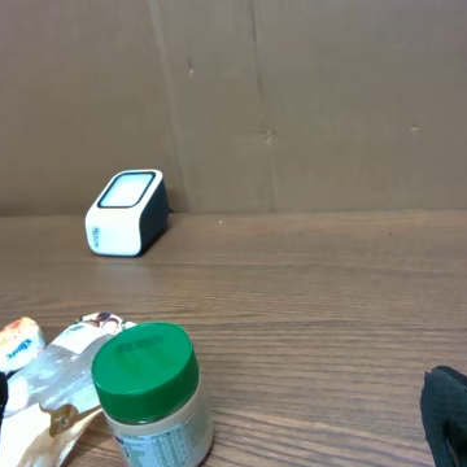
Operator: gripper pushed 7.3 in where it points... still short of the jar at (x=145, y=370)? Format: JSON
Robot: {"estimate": false}
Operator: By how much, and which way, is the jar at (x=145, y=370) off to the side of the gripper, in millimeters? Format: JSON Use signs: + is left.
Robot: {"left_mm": 47}
